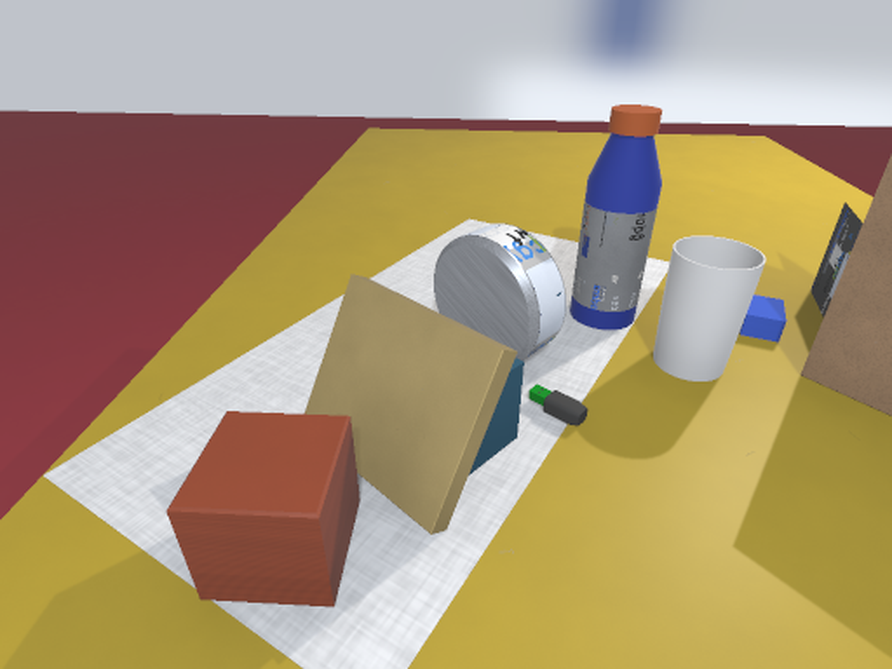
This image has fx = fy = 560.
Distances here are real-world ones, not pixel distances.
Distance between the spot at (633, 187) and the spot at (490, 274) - 10.8 cm
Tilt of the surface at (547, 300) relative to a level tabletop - 72°
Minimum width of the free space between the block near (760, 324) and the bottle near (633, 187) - 7.1 cm
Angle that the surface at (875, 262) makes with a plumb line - 0°
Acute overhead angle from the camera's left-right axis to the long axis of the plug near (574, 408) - 42°
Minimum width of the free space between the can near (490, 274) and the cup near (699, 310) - 6.2 cm
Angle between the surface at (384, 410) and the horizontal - 61°
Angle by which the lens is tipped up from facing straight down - 58°
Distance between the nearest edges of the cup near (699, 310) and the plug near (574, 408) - 7.6 cm
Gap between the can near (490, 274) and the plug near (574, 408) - 1.7 cm
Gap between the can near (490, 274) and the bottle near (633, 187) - 5.5 cm
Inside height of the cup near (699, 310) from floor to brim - 7.0 cm
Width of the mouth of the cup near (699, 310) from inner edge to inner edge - 4.7 cm
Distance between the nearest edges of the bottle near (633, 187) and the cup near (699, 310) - 2.7 cm
